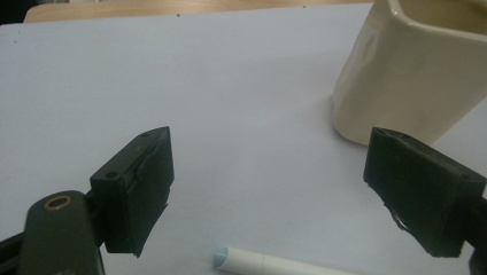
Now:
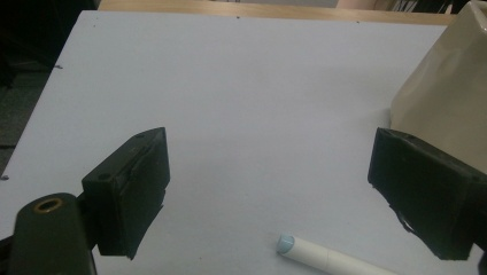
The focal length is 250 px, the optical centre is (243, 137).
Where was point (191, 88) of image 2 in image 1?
[125, 99]
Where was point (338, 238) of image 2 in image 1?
[278, 240]
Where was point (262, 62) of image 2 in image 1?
[203, 61]
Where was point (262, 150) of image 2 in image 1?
[201, 157]
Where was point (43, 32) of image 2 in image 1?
out of view
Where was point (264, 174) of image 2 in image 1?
[202, 183]
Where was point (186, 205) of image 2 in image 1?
hidden
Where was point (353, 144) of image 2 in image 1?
[296, 137]
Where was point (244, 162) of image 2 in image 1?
[180, 172]
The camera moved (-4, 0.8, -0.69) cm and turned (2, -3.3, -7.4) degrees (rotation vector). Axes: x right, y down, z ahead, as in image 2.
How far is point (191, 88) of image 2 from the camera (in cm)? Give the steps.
Same point in image 1: (125, 99)
Lens distortion: small
Corrected for the turn = (125, 99) rotated by (-2, 3.3, 7.4) degrees = (148, 95)
Shift in x = 148 - 191 = -43 px
Pixels from centre = 148 - 243 = -95 px
Depth = (focal length * move right - pixels from centre * move ahead) / shift = (250 * (-4) - (-95) * (-0.69)) / (-43) = (-1000 - 65.55) / (-43) = -1065.55 / (-43) = 24.8 cm
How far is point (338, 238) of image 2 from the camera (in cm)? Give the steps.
Same point in image 1: (278, 240)
Lens distortion: small
Corrected for the turn = (278, 240) rotated by (-2, 3.3, 7.4) degrees = (279, 256)
Shift in x = 279 - 338 = -59 px
Pixels from centre = 279 - 243 = 36 px
Depth = (focal length * move right - pixels from centre * move ahead) / shift = (250 * (-4) - 36 * (-0.69)) / (-59) = (-1000 - (-24.84)) / (-59) = -975.16 / (-59) = 16.5 cm
